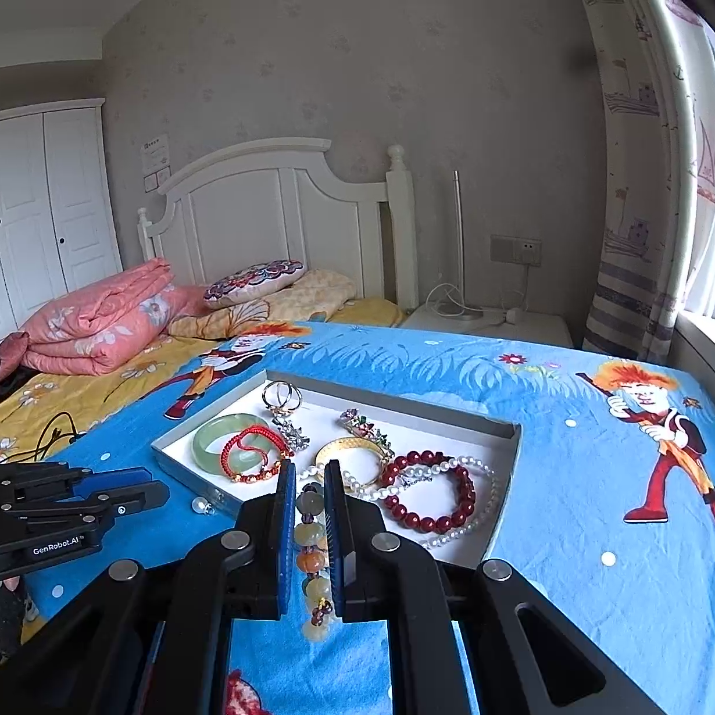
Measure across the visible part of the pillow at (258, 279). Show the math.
Real size: about 37.1 cm
Edges: (204, 301), (302, 263)
Apparent size = sqrt((302 - 204)^2 + (301 - 263)^2) = 105 px
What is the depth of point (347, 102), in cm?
100.4
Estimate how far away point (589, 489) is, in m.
0.22
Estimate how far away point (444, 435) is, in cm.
31.6
